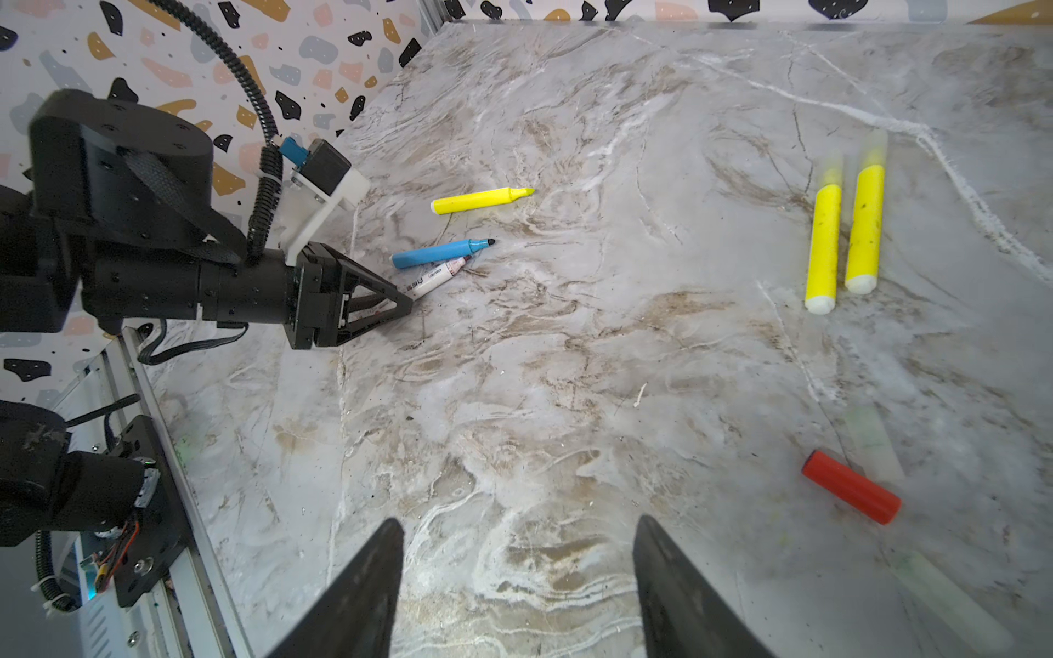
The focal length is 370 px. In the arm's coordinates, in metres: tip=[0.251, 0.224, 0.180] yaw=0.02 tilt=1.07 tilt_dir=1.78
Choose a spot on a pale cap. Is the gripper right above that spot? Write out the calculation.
Pale cap: at (873, 442)
Going straight down, the gripper lands at: (606, 559)
Offset right in the picture ~ 0.152 m
Offset up in the picture ~ 0.047 m
Picture right, in the arm's axes = (cos(yaw), sin(yaw)) = (cos(0.02), sin(0.02)) = (1.000, 0.020)
Picture up, in the arm's axes = (-sin(yaw), cos(yaw)) = (-0.020, 1.000)
Move = offset right * picture right + offset up * picture up = 0.152 * (1.000, 0.020) + 0.047 * (-0.020, 1.000) = (0.151, 0.050) m
Goal = tip + move = (0.251, 0.224) + (0.151, 0.050) = (0.402, 0.274) m
Length of the move = sqrt(0.151**2 + 0.050**2) = 0.159 m
Lined up (within 0.02 m)? 0.159 >= 0.02, so no
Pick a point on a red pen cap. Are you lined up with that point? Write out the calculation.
Red pen cap: at (851, 494)
Going straight down, the gripper lands at: (606, 559)
Offset right in the picture ~ 0.131 m
Offset up in the picture ~ 0.023 m
Picture right, in the arm's axes = (cos(yaw), sin(yaw)) = (cos(0.02), sin(0.02)) = (1.000, 0.020)
Picture up, in the arm's axes = (-sin(yaw), cos(yaw)) = (-0.020, 1.000)
Move = offset right * picture right + offset up * picture up = 0.131 * (1.000, 0.020) + 0.023 * (-0.020, 1.000) = (0.131, 0.026) m
Goal = tip + move = (0.251, 0.224) + (0.131, 0.026) = (0.382, 0.250) m
Length of the move = sqrt(0.131**2 + 0.026**2) = 0.134 m
Lined up (within 0.02 m)? 0.134 >= 0.02, so no
